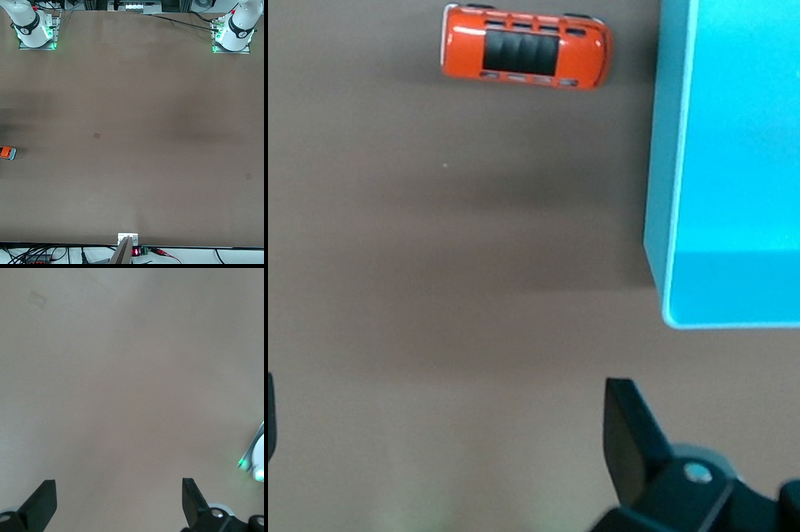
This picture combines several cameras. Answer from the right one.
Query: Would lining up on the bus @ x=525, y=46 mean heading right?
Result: Yes.
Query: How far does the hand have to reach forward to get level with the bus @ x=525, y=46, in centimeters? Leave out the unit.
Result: 23.7
